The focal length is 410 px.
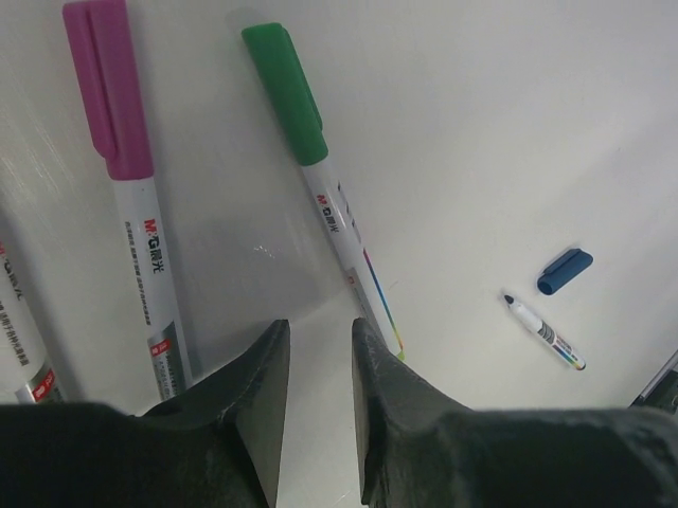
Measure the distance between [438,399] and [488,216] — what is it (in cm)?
14.1

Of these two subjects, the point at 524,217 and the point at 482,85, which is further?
the point at 524,217

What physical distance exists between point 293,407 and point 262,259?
2.63 inches

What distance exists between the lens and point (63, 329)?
0.366 ft

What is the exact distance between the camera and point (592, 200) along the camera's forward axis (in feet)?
0.842

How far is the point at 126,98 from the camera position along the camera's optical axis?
97 mm

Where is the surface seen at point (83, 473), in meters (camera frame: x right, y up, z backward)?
(-0.021, -0.017, -0.032)

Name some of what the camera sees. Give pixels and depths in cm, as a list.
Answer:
- cap [565,271]: 24.6 cm
- purple-capped pen [127,159]: 10.1 cm

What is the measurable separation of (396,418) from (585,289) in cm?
27.3

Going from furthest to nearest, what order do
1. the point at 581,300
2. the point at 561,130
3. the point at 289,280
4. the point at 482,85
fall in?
the point at 581,300 → the point at 561,130 → the point at 482,85 → the point at 289,280

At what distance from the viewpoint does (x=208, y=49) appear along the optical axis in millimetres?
112

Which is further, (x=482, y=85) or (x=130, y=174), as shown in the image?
(x=482, y=85)

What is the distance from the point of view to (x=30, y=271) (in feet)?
0.339

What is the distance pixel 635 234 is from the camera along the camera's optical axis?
0.309 metres

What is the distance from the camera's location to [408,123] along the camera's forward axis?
0.158 meters

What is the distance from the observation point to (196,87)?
113 mm

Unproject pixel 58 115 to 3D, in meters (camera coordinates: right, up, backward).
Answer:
(-0.069, 0.034, -0.098)

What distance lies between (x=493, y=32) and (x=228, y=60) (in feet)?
0.376
